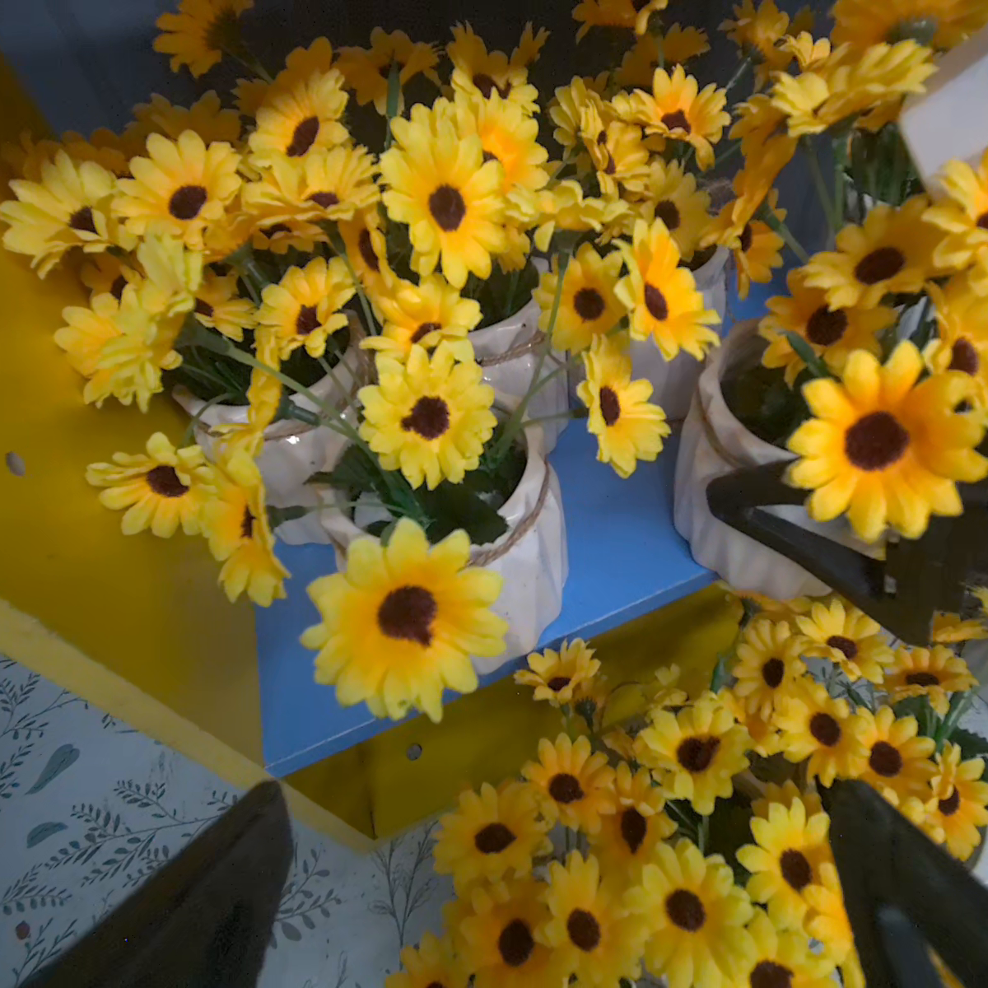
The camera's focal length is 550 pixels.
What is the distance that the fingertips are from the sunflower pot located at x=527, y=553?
Close to 0.104 m.
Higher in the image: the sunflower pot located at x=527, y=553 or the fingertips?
In the image, the sunflower pot located at x=527, y=553 appears higher than the fingertips.
